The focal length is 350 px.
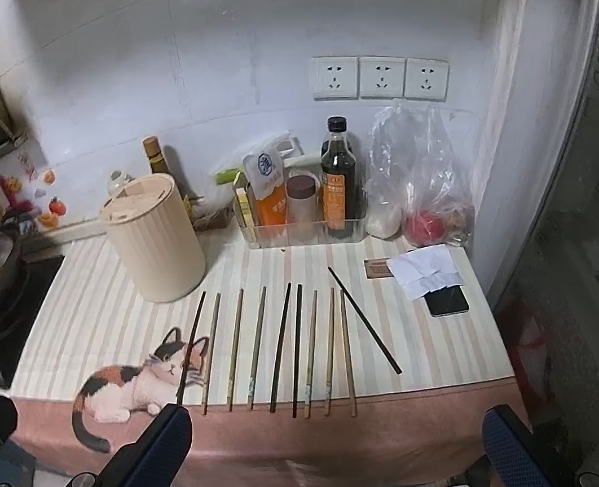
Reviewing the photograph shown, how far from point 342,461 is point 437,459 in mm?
157

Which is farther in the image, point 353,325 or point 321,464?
point 353,325

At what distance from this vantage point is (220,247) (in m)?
0.714

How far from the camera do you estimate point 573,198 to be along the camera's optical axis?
18.77 inches

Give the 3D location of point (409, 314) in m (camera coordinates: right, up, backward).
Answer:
(0.181, -0.115, -0.546)

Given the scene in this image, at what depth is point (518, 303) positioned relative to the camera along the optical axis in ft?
2.299

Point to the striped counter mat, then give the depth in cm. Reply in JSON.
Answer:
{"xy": [103, 297], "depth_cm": 65.2}

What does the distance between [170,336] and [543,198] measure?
725 mm

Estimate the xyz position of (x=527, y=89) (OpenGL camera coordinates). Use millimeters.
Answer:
(365, 281, -454)

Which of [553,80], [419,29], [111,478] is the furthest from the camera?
[419,29]

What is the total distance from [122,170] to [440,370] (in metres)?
0.767

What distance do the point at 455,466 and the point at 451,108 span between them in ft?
2.252

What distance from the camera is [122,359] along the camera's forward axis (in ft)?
1.761

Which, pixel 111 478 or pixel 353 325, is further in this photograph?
pixel 353 325

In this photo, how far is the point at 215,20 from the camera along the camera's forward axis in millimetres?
527

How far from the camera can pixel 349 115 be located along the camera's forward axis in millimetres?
662

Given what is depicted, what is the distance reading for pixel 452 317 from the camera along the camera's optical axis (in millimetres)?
532

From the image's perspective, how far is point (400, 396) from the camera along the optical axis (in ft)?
1.449
